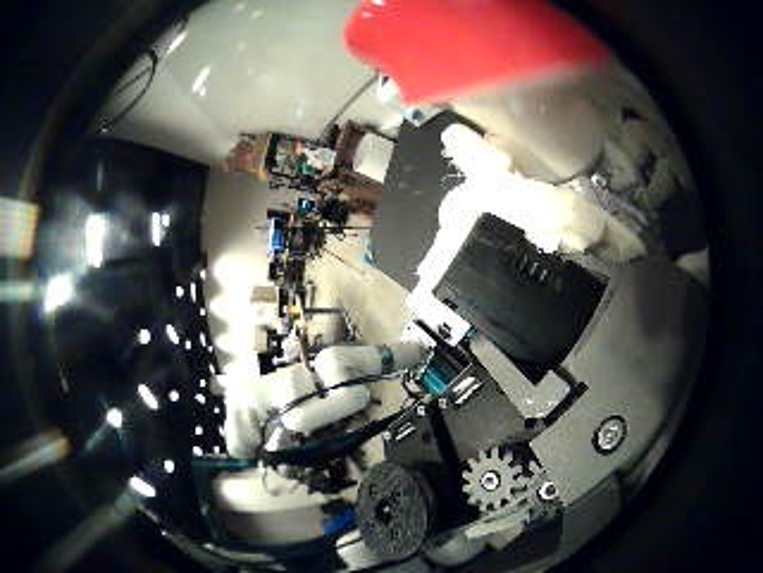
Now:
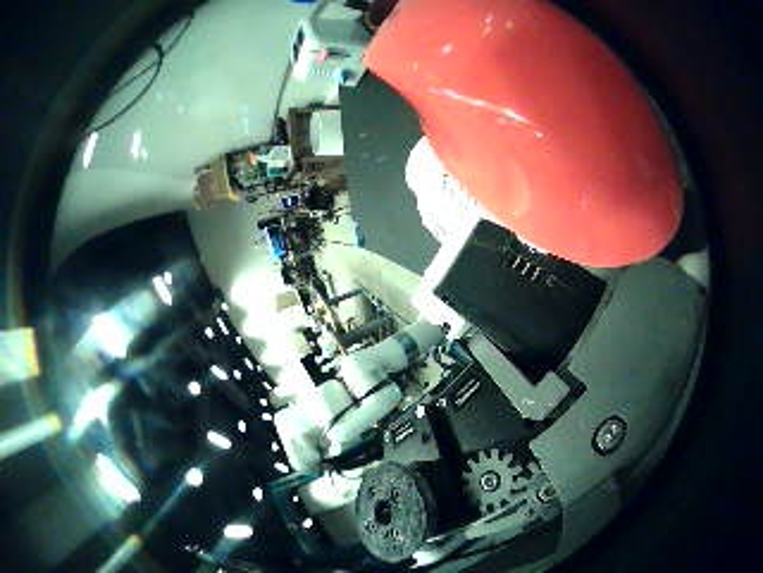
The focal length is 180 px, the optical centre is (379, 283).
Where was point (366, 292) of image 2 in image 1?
[344, 313]
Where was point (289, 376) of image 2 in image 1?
[238, 369]
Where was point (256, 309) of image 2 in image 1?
[231, 291]
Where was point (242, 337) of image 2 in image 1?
[206, 312]
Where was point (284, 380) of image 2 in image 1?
[231, 372]
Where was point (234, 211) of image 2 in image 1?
[252, 189]
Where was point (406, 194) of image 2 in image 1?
[431, 228]
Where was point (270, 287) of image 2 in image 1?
[252, 277]
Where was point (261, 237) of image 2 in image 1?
[265, 225]
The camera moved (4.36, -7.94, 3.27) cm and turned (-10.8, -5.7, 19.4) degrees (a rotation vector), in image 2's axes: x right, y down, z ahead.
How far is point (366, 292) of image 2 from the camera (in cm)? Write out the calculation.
In image 1: (344, 313)
Lens distortion: small
With the camera's turn undone = (344, 313) rotated by (10.8, 5.7, -19.4) degrees = (368, 286)
Parallax in y = 286 - 292 = -6 px, too small to triangulate
Depth by eye ≈ 275.9 cm
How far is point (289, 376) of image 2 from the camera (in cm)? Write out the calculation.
In image 1: (238, 369)
Lens distortion: too large to triangulate
Depth by eye ≈ 651.8 cm
